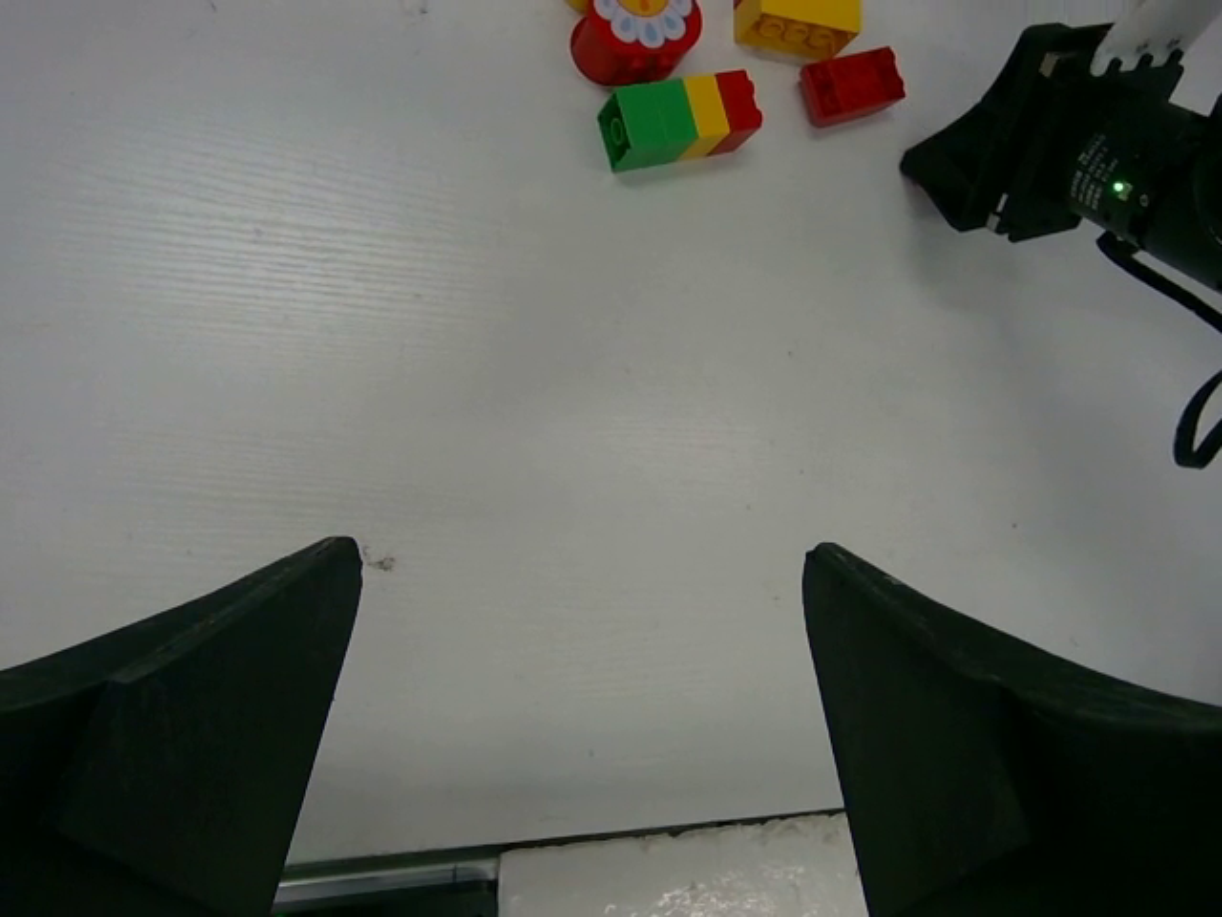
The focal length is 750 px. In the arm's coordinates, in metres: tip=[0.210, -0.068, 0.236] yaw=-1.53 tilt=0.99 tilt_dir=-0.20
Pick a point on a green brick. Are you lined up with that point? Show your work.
Green brick: pixel (646, 123)
Going straight down, the gripper lands at: (437, 533)
Error right in the picture ≈ 0.094 m
Error up in the picture ≈ 0.203 m
Picture right, in the arm's axes = (cos(yaw), sin(yaw)) = (cos(-1.53), sin(-1.53)) = (0.041, -0.999)
Picture up, in the arm's axes = (-sin(yaw), cos(yaw)) = (0.999, 0.041)
Move = error right × picture right + error up × picture up = 0.094 × (0.041, -0.999) + 0.203 × (0.999, 0.041) = (0.207, -0.086) m
Goal = tip + move = (0.210, -0.068) + (0.207, -0.086) = (0.417, -0.154) m
Length of the move = √(0.207² + (-0.086)²) = 0.224 m
Lined up (within 0.02 m)? 0.224 ≥ 0.02, so no
